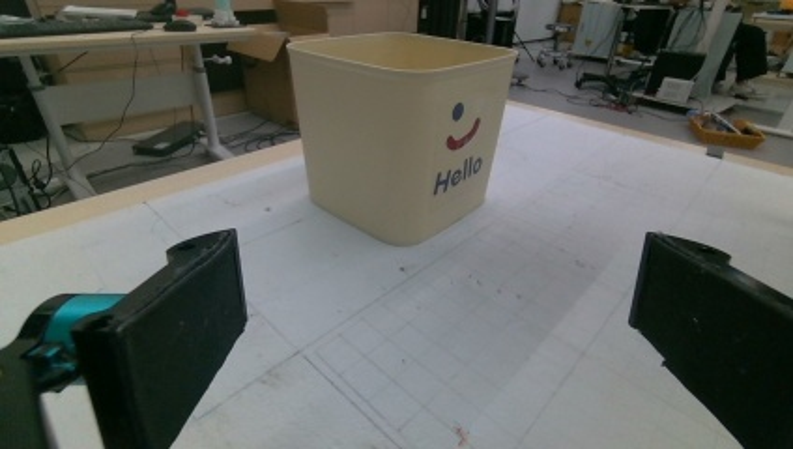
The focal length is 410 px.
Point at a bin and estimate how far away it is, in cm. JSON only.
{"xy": [374, 141], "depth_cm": 31.7}
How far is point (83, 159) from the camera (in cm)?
188.4
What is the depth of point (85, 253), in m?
0.327
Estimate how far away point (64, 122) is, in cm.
152.0
